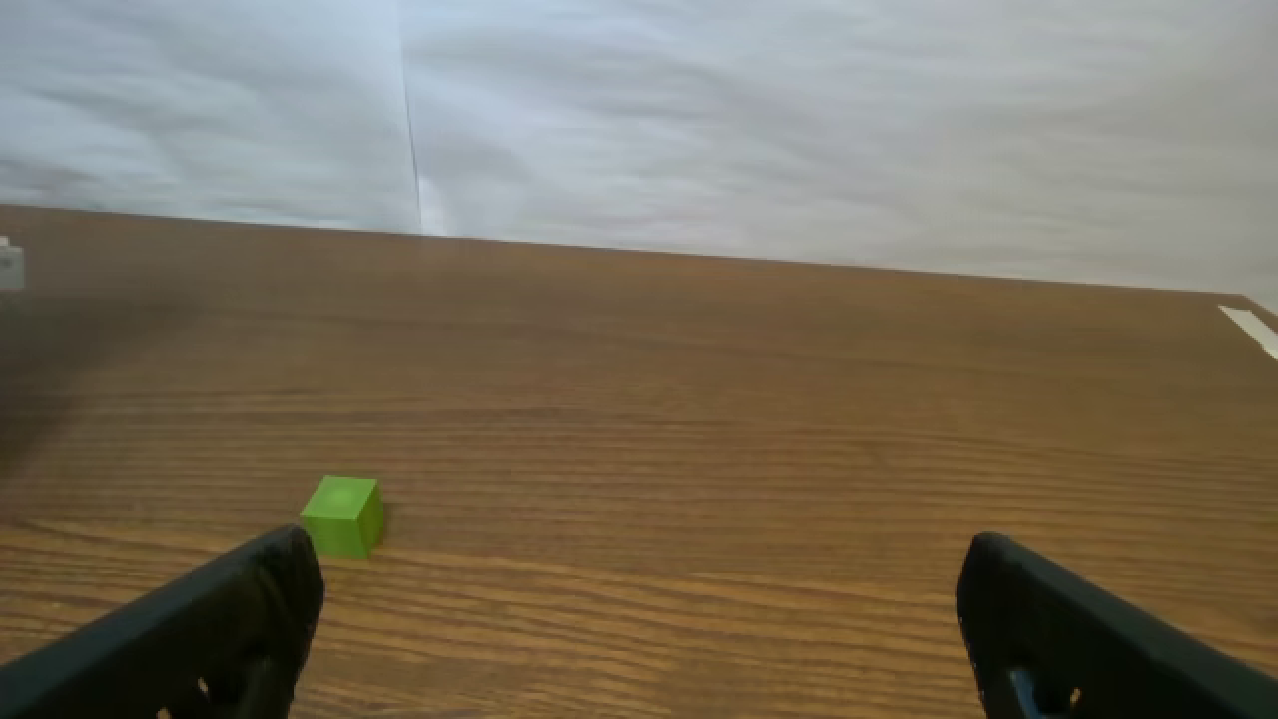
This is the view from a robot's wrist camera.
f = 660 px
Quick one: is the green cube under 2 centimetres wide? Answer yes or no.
no
